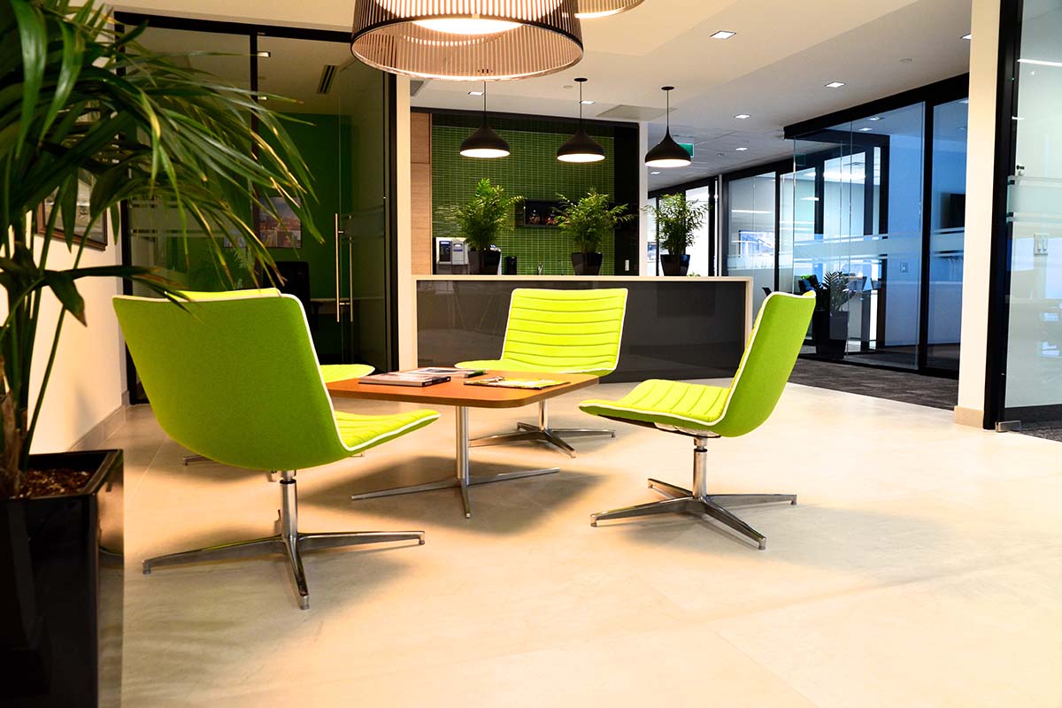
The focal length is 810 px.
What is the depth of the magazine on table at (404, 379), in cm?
327.1
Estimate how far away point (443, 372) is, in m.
3.700
